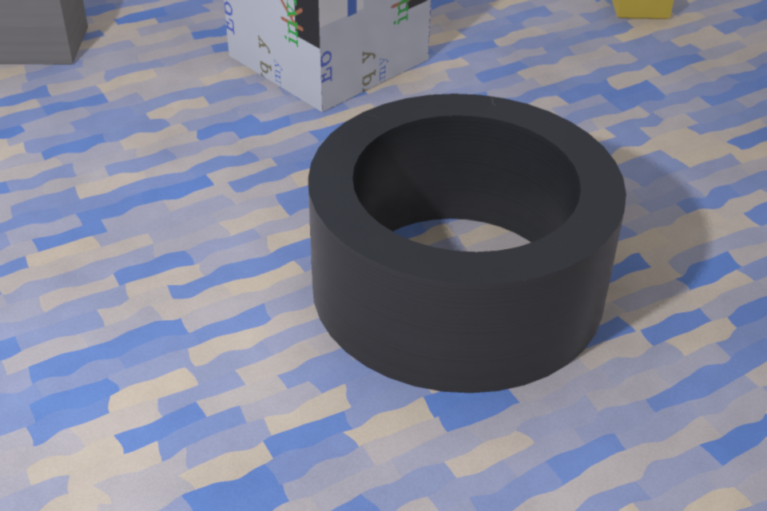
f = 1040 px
In this photo, of the point at (583, 118) and the point at (480, 102), the more distant one is the point at (583, 118).
In this photo, of the point at (39, 432) and the point at (302, 234), the more distant one is the point at (302, 234).
The z-distance from the camera to the point at (425, 371) is 336 mm.
